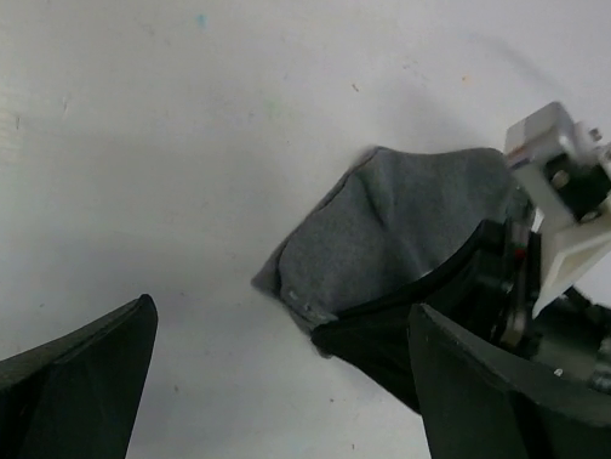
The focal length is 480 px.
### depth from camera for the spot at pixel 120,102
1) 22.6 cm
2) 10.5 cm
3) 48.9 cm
1)

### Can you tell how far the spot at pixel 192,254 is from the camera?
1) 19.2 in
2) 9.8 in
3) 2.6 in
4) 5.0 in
2)

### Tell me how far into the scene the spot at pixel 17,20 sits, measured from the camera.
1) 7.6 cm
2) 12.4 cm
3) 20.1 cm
3)

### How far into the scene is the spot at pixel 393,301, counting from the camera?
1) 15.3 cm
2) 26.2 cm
2)

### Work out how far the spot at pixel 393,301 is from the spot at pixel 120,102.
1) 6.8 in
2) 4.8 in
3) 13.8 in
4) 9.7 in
1)

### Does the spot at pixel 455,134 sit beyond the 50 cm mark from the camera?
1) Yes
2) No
2)

